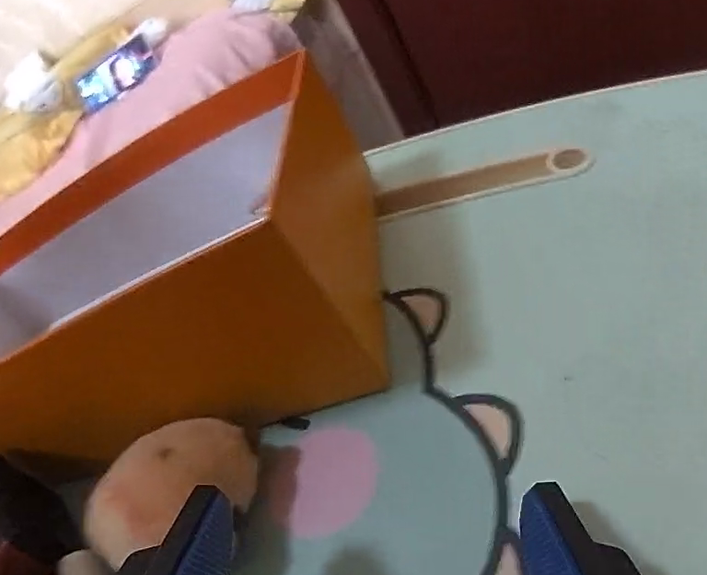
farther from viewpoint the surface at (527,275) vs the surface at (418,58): The surface at (418,58).
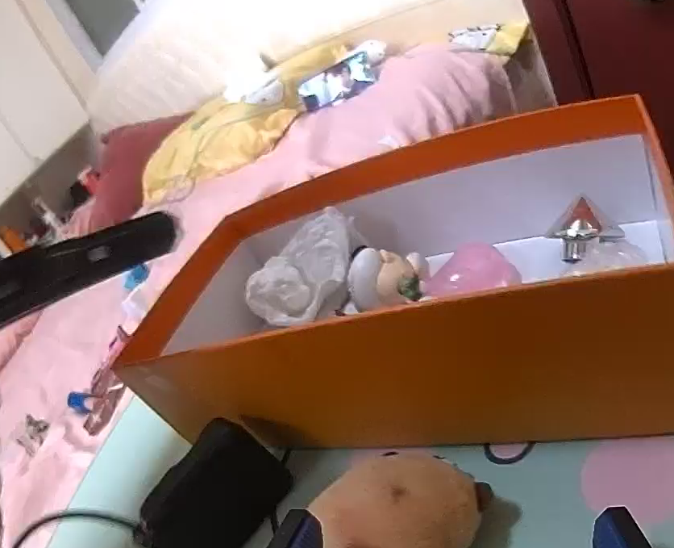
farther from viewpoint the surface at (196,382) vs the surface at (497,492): The surface at (196,382).
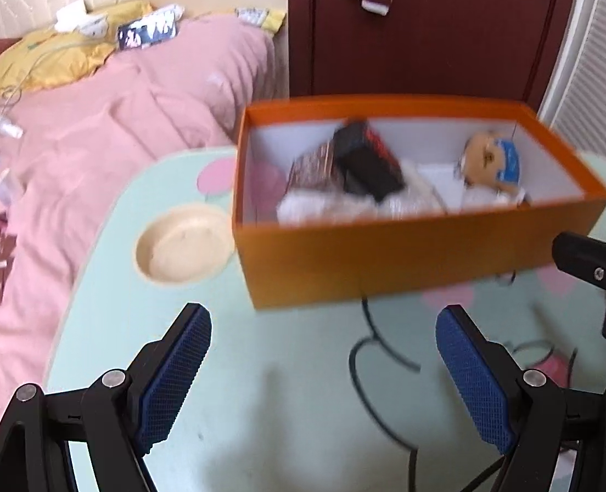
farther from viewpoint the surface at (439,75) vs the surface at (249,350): The surface at (439,75).
